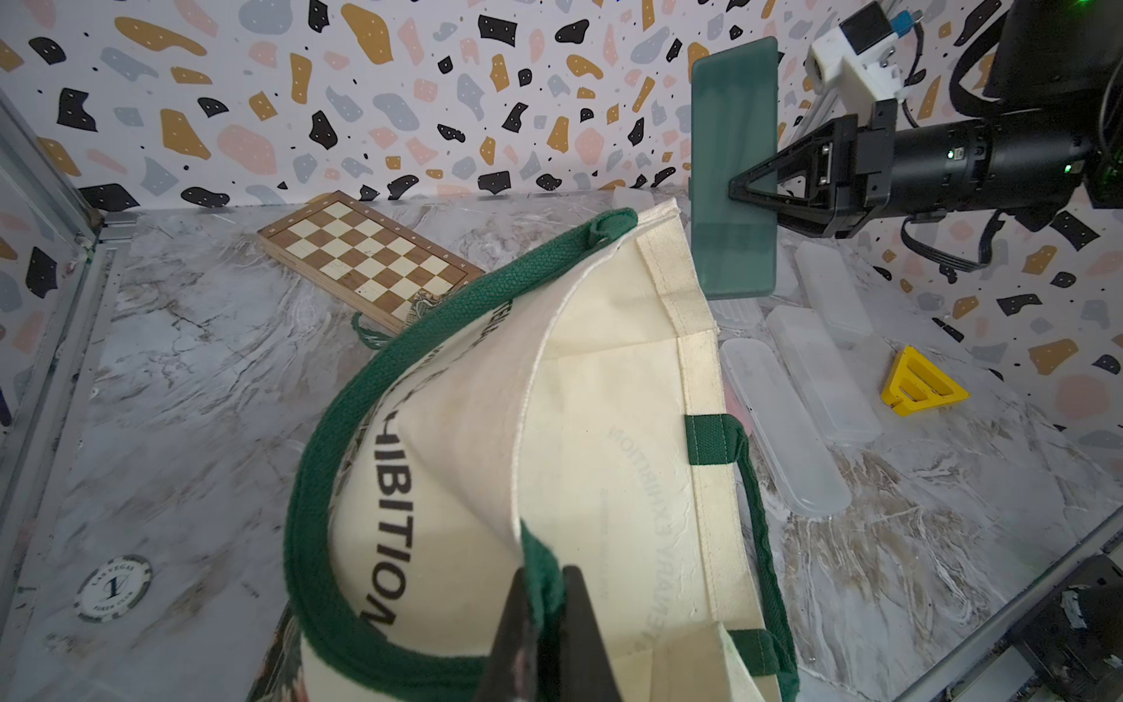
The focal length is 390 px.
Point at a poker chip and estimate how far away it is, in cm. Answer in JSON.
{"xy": [114, 586], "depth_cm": 27.6}
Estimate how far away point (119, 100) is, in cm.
42.2
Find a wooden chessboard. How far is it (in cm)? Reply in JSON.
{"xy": [364, 257], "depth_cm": 46.2}
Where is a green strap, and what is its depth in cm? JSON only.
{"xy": [715, 432], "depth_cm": 28.3}
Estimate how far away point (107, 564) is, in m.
0.28
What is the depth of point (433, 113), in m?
0.55
